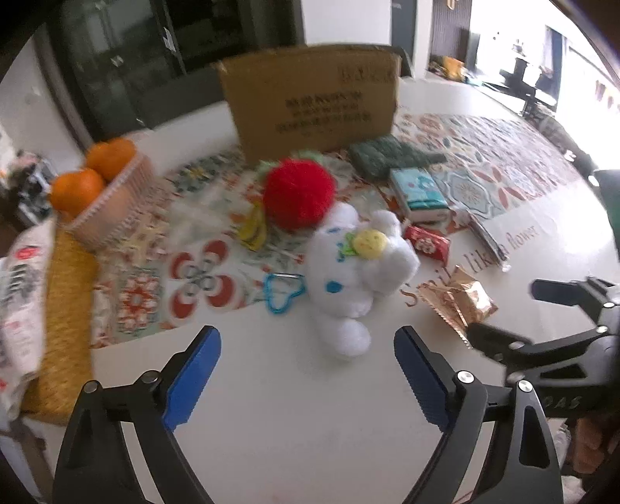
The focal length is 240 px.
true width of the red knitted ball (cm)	7.0
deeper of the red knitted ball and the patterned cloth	patterned cloth
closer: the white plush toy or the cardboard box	white plush toy
